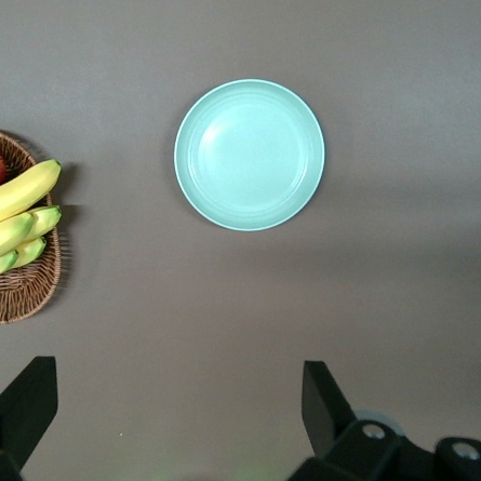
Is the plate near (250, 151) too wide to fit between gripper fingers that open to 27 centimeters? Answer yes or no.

no

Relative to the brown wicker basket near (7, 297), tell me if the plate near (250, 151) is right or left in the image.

right

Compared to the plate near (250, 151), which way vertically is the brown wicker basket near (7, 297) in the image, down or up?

down

